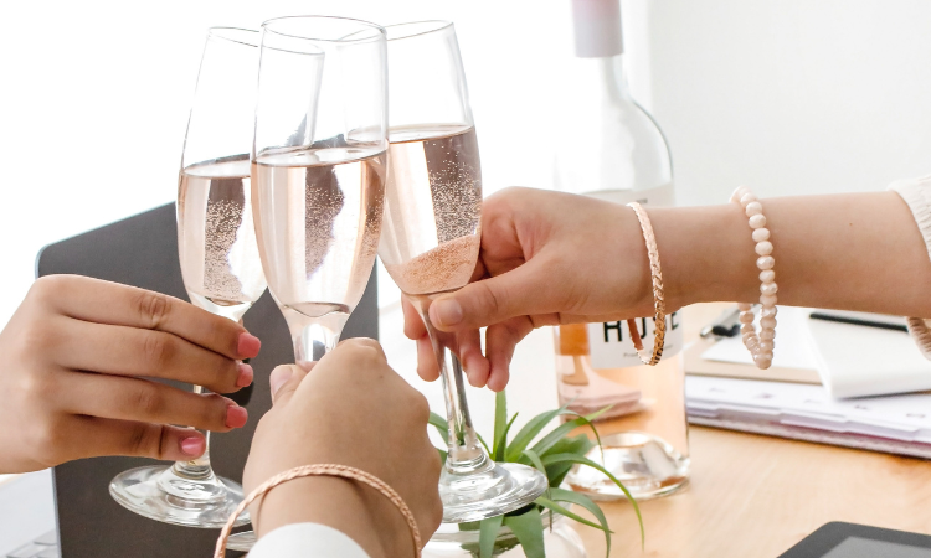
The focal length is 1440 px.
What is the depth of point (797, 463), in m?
0.76
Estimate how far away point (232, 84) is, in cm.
53.6
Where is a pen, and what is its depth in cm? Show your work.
Position in the image: (858, 321)
Edges: (809, 315), (908, 329)
Apparent size = √((908 - 809)² + (329 - 315)²) = 100 px
Physical size ≈ 6.2 cm
Distance = focal length × physical size / apparent size = 1440 × 6.2 / 100 = 89.3 cm
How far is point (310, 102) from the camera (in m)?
0.49
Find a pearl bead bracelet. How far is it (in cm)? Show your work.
Position in the image: (766, 284)
Edges: (749, 189), (764, 368)
Apparent size = √((764 - 749)² + (368 - 189)²) = 180 px
Physical size ≈ 8.2 cm
Distance = focal length × physical size / apparent size = 1440 × 8.2 / 180 = 65.6 cm
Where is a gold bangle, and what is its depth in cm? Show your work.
Position in the image: (656, 294)
Edges: (638, 203), (653, 365)
Apparent size = √((653 - 638)² + (365 - 203)²) = 163 px
Physical size ≈ 7.2 cm
Distance = focal length × physical size / apparent size = 1440 × 7.2 / 163 = 63.6 cm
